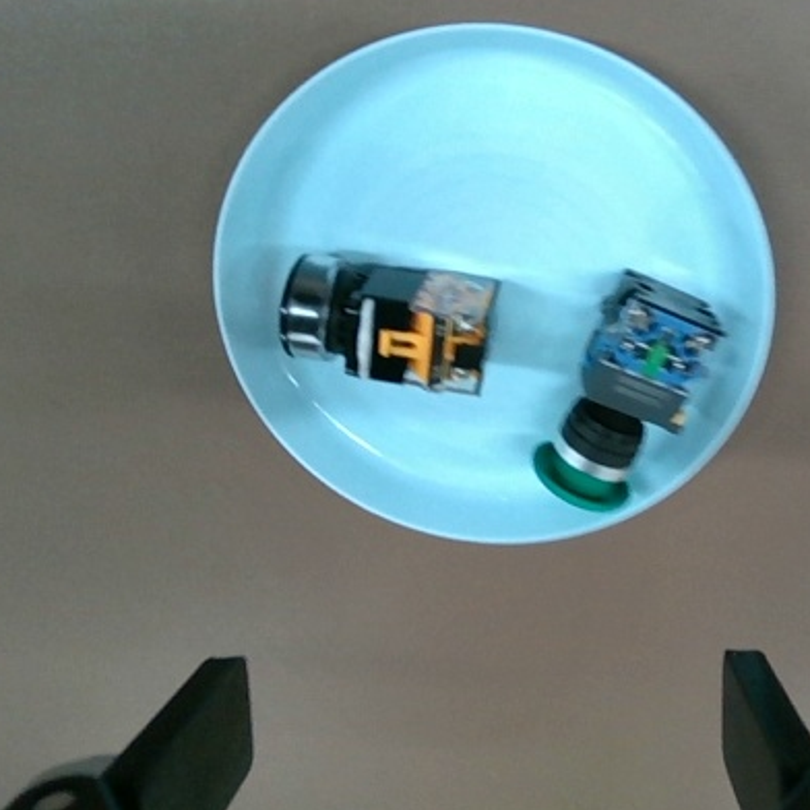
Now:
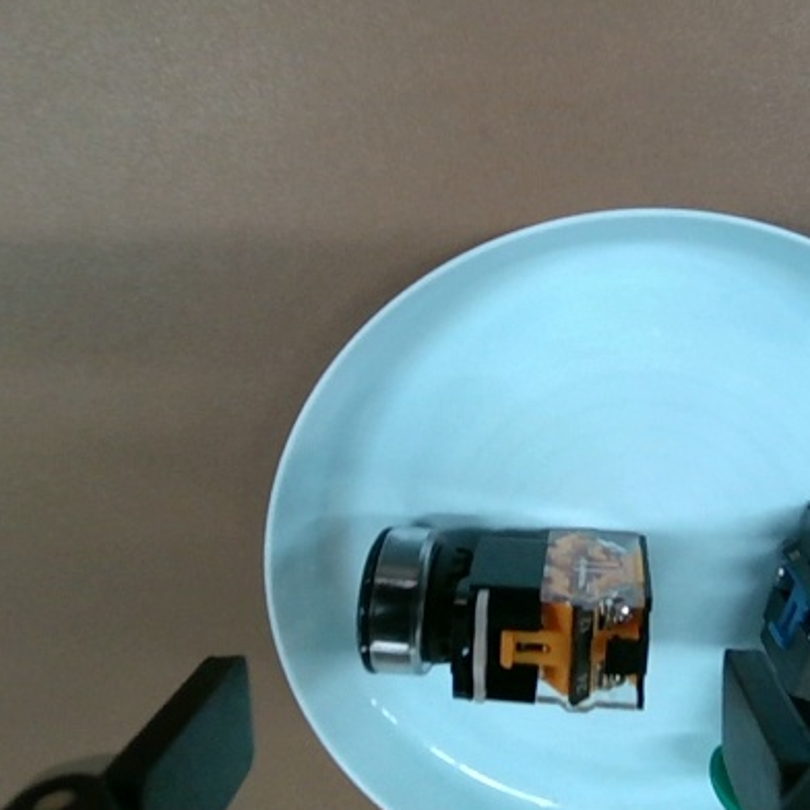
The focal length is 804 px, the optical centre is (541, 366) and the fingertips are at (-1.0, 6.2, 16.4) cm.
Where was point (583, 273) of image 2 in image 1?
[467, 71]
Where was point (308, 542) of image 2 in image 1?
[248, 261]
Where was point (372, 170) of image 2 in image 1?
out of view
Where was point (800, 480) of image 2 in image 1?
[621, 252]
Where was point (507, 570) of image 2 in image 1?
[389, 288]
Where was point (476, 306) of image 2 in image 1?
[382, 88]
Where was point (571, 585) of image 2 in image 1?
[434, 304]
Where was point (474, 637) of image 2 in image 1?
[359, 331]
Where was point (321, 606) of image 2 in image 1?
[256, 310]
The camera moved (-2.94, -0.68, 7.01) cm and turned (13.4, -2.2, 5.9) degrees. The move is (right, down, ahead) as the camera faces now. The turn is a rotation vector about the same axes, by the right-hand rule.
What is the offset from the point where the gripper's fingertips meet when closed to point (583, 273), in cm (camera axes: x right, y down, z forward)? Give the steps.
In image 1: (467, 71)
Lens distortion: small
With the camera's turn undone = (467, 71) rotated by (-13.4, 2.2, -5.9) degrees = (482, 278)
Shift in x = 482 - 583 = -101 px
Pixels from centre = 482 - 541 = -59 px
Depth = (focal length * move right - pixels from centre * move ahead) / shift = (804 * (-2.94) - (-59) * 7.01) / (-101) = (-2363.76 - (-413.59)) / (-101) = -1950.17 / (-101) = 19.3 cm
Right of the camera = (x - centre x) * depth / focal length = (583 - 541) * 19.3 / 804 = 1.0 cm
Down from the camera = (y - centre y) * depth / focal length = (273 - 366) * 19.3 / 804 = -2.2 cm
Offset = (right, down, depth) - fingertips = (1.0, -2.2, 19.3) - (-1.0, 6.2, 16.4) = (2.0, -8.4, 2.9) cm
Is that point where the fingertips would close? no
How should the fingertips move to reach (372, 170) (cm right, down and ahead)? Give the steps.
In image 1: out of view, so can't triangulate
Depth by eye: about 19.2 cm
Right of the camera = (x - centre x) * depth / focal length = (372 - 541) * 19.2 / 804 = -4.0 cm
Down from the camera = (y - centre y) * depth / focal length = (170 - 366) * 19.2 / 804 = -4.7 cm
Offset = (right, down, depth) - fingertips = (-4.0, -4.7, 19.2) - (-1.0, 6.2, 16.4) = (-3.0, -10.9, 2.8) cm
Is that point where the fingertips would close? no
